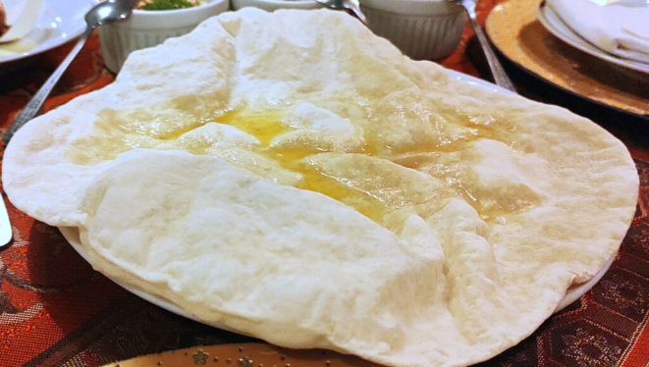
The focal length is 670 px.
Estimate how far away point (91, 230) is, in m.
0.316
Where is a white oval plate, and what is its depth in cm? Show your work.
Position in the image: (169, 305)
Endpoints: (86, 258), (613, 258)
Size in the image = 613 - 86 = 527 px
Real size ~ 25.6 cm
Distance from the camera = focal length * real size / size in the image = 670 * 25.6 / 527 = 32.5 cm
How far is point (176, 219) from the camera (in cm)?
32.0
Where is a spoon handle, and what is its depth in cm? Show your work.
Position in the image: (491, 58)
Endpoints: (469, 12), (514, 92)
Size in the image = sqrt((514 - 469)**2 + (92 - 12)**2) = 92 px
Real size ~ 7.2 cm
Distance from the camera = focal length * real size / size in the image = 670 * 7.2 / 92 = 52.4 cm
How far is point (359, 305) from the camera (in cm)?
29.3
